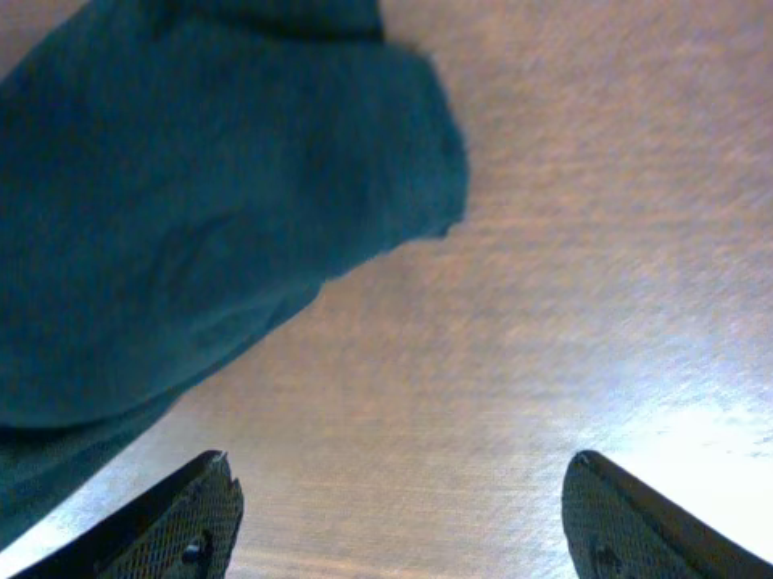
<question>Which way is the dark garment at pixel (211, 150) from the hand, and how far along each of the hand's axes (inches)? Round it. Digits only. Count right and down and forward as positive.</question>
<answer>[-3, -1, 5]</answer>
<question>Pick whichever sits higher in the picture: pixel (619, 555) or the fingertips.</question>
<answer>the fingertips</answer>
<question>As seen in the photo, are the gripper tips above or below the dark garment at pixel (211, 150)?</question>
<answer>below</answer>
